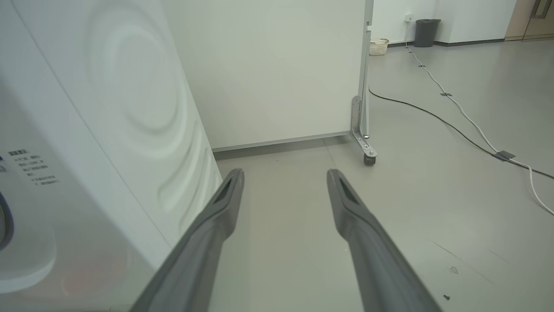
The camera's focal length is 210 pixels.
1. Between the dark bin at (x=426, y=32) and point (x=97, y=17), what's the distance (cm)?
350.3
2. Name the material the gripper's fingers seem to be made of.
Grey plastic, it seems.
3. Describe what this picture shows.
Two grey gripper fingers reach out over a smooth floor, with a white appliance-like cabinet on the left, a white board on wheels ahead, and cables and a dark bin to the right.
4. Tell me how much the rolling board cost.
The photo doesn't show what the rolling board cost, so I can't tell.
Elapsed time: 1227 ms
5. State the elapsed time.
The elapsed time is 1227 ms.
